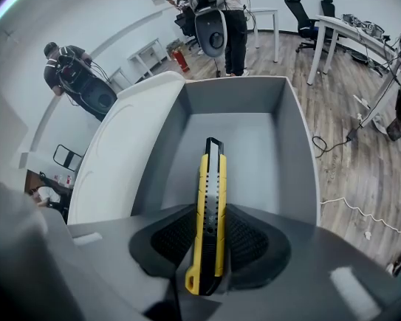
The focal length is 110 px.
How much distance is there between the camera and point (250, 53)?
1.179 meters

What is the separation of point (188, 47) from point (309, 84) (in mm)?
3212

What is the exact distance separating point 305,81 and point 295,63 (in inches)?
16.89

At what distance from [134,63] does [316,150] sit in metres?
3.670

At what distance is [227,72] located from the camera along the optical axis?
1.094 meters

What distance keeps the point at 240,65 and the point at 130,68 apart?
8.861 feet

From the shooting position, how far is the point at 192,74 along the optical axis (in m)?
1.485

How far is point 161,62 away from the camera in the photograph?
2.332 metres

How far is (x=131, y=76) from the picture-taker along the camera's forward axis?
2.141 meters

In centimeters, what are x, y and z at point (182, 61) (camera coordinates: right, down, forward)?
(-33.9, -161.9, 144.5)

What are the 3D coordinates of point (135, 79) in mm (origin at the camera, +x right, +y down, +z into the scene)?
(-1718, -2002, 2239)

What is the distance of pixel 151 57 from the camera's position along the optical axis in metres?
2.155

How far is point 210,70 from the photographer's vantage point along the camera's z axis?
1364mm

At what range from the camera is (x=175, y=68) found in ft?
6.067

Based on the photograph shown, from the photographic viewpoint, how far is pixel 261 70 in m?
0.983

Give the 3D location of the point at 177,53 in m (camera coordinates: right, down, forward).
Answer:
(-0.428, -1.676, 1.314)
